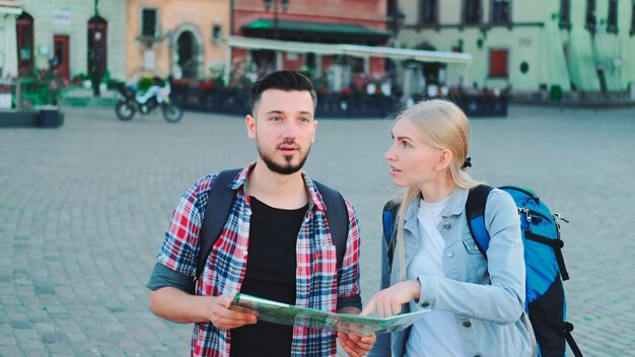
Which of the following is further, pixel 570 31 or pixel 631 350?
pixel 570 31

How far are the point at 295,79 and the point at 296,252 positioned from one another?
0.49 metres

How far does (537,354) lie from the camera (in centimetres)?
288

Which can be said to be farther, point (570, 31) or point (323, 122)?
point (570, 31)

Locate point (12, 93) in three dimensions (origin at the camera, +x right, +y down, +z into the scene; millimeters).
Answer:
(-6825, -1896, 22516)

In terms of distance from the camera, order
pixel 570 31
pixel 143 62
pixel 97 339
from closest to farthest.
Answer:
pixel 97 339 < pixel 143 62 < pixel 570 31

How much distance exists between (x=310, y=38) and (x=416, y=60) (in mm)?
10999

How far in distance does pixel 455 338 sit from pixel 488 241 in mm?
288

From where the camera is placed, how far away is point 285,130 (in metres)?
2.77

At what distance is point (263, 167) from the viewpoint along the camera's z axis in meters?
2.86

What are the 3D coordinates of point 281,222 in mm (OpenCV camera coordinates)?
(-102, 125, 2844)

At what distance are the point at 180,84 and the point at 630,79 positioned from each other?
30137 millimetres

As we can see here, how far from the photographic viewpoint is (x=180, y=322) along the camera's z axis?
9.53ft

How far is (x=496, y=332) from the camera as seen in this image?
2.81 m

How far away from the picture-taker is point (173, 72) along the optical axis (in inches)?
1667

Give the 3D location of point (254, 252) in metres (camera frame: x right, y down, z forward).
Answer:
(-0.18, 0.21, 2.81)

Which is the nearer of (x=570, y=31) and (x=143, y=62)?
(x=143, y=62)

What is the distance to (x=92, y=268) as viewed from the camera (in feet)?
25.6

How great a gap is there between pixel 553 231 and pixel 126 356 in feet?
10.8

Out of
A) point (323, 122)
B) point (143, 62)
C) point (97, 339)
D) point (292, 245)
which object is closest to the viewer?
point (292, 245)

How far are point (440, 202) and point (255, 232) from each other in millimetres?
559

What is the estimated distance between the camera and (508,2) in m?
49.6

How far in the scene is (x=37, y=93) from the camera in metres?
23.6
